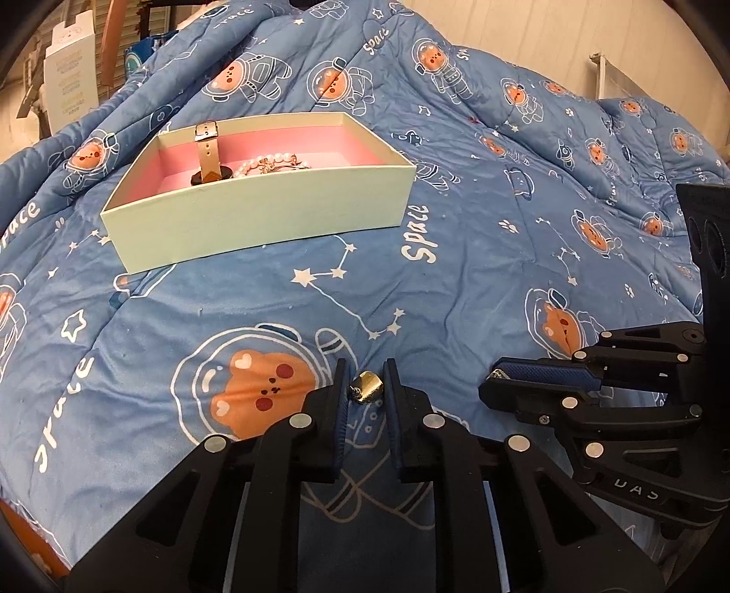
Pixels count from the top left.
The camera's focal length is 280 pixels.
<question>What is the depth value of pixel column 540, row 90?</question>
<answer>0.393 m</answer>
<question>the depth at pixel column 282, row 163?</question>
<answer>0.247 m</answer>
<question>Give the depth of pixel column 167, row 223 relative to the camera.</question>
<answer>0.125 m</answer>
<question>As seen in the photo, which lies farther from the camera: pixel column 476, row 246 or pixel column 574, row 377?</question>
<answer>Pixel column 476, row 246</answer>
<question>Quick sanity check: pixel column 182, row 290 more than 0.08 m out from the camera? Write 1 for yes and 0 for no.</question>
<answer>1</answer>
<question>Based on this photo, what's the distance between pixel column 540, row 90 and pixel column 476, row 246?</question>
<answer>0.536 m</answer>
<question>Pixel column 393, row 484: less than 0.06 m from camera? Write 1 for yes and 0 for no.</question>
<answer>0</answer>
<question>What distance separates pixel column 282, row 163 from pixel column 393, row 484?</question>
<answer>0.271 m</answer>
